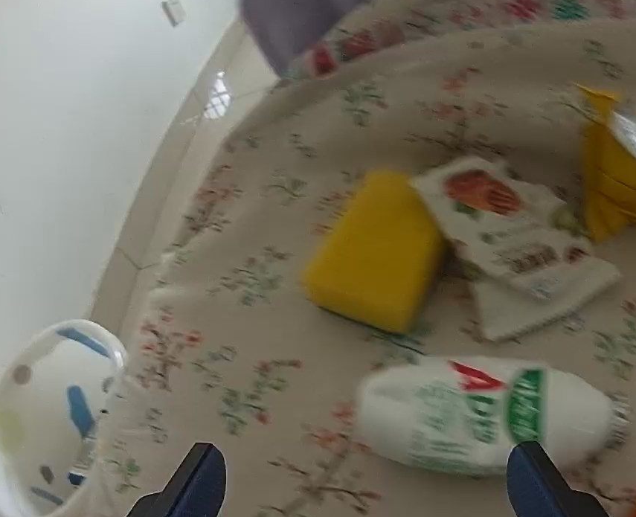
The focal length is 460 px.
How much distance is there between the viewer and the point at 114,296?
818mm

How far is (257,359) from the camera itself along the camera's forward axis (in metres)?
0.25

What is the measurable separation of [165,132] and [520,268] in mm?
1043

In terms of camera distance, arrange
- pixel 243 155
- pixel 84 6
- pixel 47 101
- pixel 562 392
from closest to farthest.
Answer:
pixel 562 392, pixel 243 155, pixel 47 101, pixel 84 6

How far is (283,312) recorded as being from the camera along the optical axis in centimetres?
26.8

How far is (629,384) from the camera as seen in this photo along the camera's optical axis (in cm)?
17.2

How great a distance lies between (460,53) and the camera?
0.724 feet

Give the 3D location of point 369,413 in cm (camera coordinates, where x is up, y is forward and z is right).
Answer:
(-6.4, 18.3, 2.1)

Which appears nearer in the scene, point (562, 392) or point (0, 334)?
point (562, 392)

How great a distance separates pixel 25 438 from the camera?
0.36m

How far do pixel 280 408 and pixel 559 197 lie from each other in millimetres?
191

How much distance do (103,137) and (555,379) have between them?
36.97 inches

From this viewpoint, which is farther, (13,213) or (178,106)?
(178,106)

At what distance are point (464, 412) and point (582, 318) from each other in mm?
87

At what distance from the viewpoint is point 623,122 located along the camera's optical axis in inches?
6.58

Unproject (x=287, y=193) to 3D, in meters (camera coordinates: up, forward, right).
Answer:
(0.046, 0.321, -0.022)

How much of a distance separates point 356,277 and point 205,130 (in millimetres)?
1080

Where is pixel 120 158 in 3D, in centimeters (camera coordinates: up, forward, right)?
(22.4, 91.0, -42.6)

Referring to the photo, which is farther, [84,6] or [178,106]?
[178,106]

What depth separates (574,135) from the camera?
20.2 centimetres

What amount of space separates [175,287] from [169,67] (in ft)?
3.39

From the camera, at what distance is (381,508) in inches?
7.11

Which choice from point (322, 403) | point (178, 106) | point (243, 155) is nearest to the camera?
point (322, 403)
